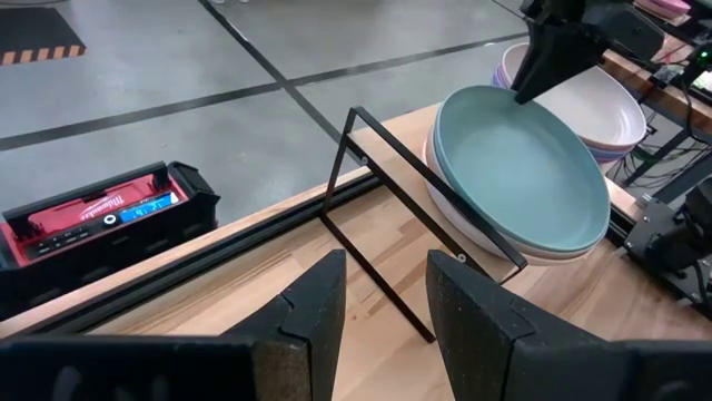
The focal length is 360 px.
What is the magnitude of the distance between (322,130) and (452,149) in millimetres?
1741

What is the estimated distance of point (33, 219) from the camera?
2.621 ft

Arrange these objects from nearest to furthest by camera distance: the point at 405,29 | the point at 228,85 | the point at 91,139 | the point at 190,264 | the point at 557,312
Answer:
the point at 190,264
the point at 557,312
the point at 91,139
the point at 228,85
the point at 405,29

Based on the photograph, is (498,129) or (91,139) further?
(91,139)

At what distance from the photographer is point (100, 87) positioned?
1764 mm

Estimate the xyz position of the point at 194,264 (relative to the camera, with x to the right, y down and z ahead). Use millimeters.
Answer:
(-169, 63, 369)

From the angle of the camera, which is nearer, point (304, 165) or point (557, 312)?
point (557, 312)

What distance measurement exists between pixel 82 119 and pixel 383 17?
8.703 feet

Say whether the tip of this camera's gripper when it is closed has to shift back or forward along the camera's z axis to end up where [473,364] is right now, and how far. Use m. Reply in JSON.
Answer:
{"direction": "back", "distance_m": 0.035}

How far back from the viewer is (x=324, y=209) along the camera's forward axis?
0.467m

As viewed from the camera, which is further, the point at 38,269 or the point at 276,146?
the point at 276,146

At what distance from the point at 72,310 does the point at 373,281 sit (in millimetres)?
293

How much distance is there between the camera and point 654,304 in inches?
21.27

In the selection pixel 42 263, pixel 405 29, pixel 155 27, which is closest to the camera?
pixel 42 263

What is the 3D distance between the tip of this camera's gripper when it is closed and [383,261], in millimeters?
352

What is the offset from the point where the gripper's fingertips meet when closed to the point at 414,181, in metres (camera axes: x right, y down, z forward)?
(0.043, -0.040, 0.232)

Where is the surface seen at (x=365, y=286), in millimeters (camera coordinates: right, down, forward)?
(9, 98, 425)

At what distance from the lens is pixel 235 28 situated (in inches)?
98.58

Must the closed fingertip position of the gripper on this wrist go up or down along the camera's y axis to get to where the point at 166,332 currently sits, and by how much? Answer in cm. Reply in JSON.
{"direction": "down", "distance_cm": 10.1}

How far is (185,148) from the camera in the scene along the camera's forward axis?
165.0cm

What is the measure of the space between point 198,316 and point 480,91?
363mm

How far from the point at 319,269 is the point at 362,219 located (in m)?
0.402

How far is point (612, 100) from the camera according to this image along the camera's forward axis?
48.0cm

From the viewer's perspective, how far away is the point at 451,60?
312.6cm

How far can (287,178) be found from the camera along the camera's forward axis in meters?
1.697

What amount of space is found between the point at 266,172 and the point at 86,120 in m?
0.828

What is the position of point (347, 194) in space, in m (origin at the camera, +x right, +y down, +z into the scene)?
(-0.014, -0.013, 0.494)
